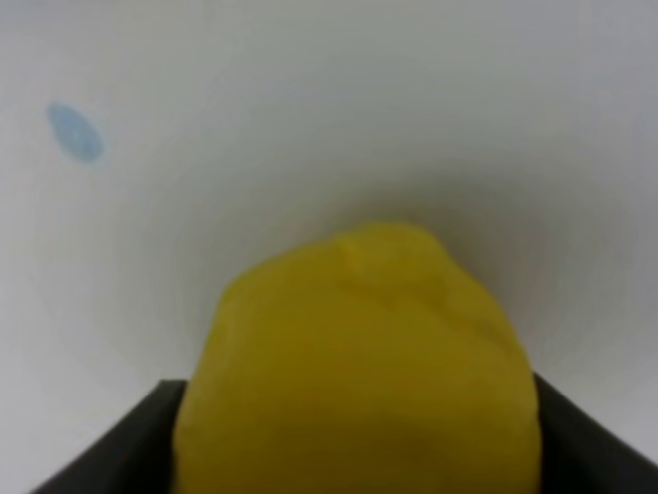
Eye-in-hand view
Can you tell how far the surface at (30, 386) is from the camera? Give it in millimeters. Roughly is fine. 144
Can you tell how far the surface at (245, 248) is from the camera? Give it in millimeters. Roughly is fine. 130
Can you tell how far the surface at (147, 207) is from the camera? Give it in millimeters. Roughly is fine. 127
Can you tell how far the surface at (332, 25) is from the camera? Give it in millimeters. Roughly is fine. 113
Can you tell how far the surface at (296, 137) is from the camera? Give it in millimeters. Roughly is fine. 121
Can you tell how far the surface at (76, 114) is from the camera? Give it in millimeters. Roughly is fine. 121
